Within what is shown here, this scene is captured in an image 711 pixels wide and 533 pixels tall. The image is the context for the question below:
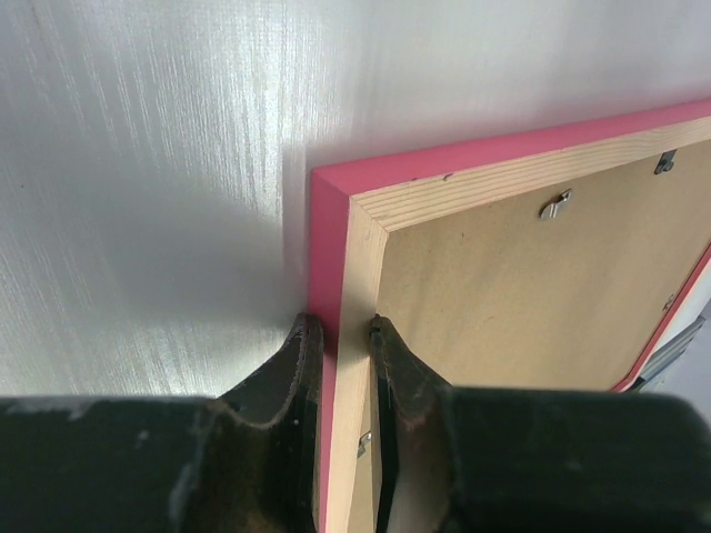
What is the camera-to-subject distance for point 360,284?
5.09 inches

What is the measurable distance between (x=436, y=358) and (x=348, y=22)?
0.14 m

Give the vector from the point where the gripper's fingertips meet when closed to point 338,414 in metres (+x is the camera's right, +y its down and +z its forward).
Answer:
(-0.003, 0.035, 0.010)

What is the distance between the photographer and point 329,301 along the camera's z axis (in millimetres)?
135

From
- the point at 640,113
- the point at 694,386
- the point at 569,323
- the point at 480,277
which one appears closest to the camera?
the point at 480,277

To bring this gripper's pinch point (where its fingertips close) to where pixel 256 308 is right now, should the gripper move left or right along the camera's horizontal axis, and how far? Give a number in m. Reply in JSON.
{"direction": "left", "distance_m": 0.028}

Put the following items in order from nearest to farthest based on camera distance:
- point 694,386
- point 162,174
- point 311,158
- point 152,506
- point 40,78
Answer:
point 152,506 < point 40,78 < point 162,174 < point 311,158 < point 694,386

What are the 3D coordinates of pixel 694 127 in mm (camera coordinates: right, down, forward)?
(166, -70, 212)

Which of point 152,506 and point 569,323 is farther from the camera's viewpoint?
point 569,323

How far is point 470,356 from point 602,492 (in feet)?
0.64

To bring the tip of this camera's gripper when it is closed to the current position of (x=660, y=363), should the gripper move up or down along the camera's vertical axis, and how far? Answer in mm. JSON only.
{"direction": "down", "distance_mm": 133}

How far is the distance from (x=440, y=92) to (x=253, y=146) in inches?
2.50

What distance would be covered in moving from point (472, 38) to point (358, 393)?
0.12 m

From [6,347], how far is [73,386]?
0.02m

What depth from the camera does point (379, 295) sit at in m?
0.15

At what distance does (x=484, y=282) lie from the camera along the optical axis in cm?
18.9

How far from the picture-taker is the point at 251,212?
118 mm

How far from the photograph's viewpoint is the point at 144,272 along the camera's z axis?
10.9 cm

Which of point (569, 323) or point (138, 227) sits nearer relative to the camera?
point (138, 227)

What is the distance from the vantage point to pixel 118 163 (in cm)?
9.3

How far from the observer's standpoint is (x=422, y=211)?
128 millimetres

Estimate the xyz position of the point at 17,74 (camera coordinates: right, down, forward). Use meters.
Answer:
(-0.060, -0.034, 0.076)

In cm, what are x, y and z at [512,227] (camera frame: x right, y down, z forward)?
(6.4, -1.7, 17.8)

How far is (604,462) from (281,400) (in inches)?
2.15

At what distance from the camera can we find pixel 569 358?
0.33m

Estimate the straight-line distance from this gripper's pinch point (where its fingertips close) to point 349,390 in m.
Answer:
0.03

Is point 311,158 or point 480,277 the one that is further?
point 480,277
